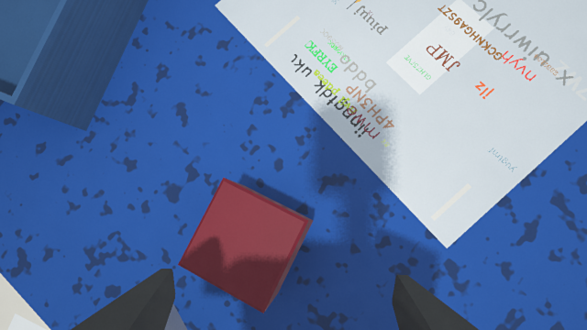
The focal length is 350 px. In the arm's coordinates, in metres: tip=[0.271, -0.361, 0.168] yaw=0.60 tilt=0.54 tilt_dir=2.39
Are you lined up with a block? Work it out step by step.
Block: pixel (246, 244)
Going straight down, the gripper lands at: (304, 256)
Error right in the image ≈ -0.024 m
Error up in the image ≈ 0.009 m
Image right, in the arm's axes = (cos(yaw), sin(yaw)) = (cos(0.60), sin(0.60)) = (0.825, 0.565)
Image up, in the arm's axes = (-sin(yaw), cos(yaw)) = (-0.565, 0.825)
Move = error right * image right + error up * image up = -0.024 * (0.825, 0.565) + 0.009 * (-0.565, 0.825) = (-0.025, -0.006) m
Goal = tip + move = (0.271, -0.361) + (-0.025, -0.006) = (0.246, -0.367) m
Distance to move = sqrt((-0.025)^2 + (-0.006)^2) = 0.026 m
Lined up (within 0.02 m)? 0.026 >= 0.02, so no
